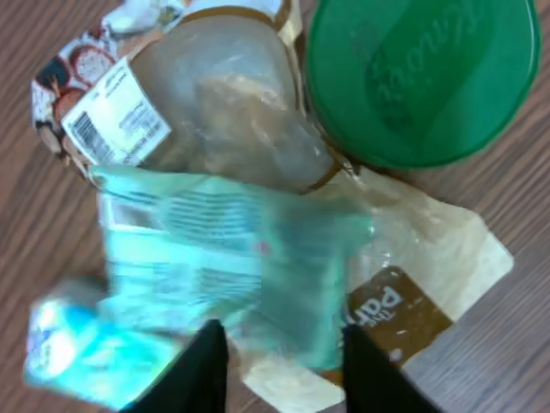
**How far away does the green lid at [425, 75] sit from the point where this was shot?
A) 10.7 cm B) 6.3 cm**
A

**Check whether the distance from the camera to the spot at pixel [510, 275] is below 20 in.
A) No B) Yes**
B

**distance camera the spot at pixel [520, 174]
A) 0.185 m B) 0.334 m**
A

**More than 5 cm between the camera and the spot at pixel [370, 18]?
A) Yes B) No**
A

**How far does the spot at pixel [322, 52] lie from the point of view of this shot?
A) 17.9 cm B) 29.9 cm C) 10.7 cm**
C

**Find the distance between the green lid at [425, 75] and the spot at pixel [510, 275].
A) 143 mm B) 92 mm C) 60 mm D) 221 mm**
A

